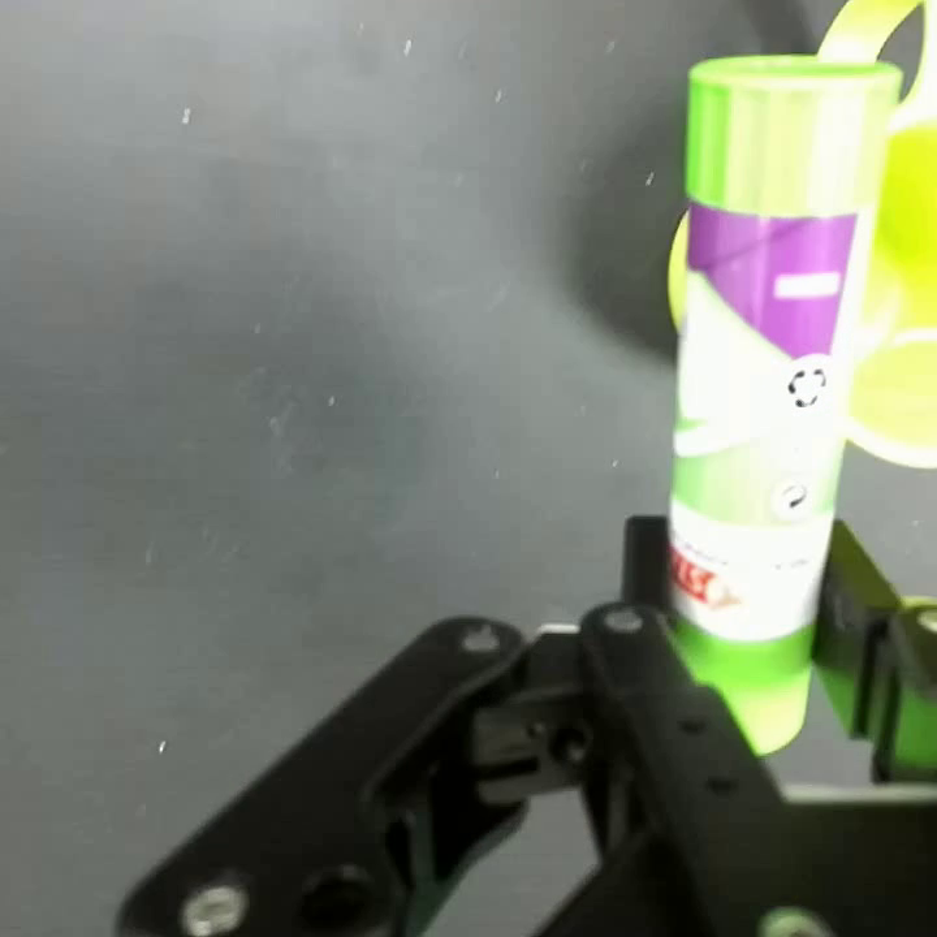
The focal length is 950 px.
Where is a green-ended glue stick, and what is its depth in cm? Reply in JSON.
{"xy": [790, 112], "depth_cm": 12.0}
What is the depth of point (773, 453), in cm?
14.0
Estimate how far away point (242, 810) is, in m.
0.091
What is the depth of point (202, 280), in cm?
28.0
